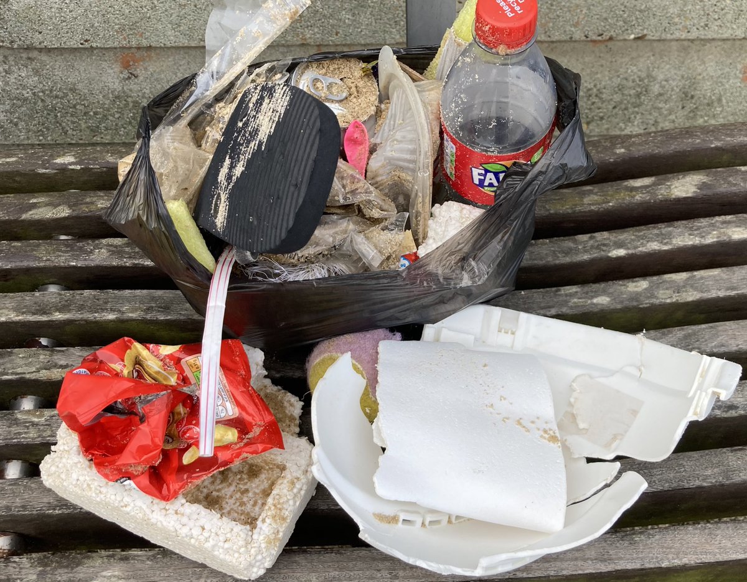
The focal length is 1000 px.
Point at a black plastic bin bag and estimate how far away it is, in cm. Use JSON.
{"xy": [381, 290], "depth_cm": 62.9}
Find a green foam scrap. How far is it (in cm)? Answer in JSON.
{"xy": [190, 233], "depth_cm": 62.3}
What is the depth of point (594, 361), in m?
0.65
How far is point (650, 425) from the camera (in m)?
0.63
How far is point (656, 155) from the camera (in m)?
0.79
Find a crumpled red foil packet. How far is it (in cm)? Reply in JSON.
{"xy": [162, 414], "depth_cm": 62.1}
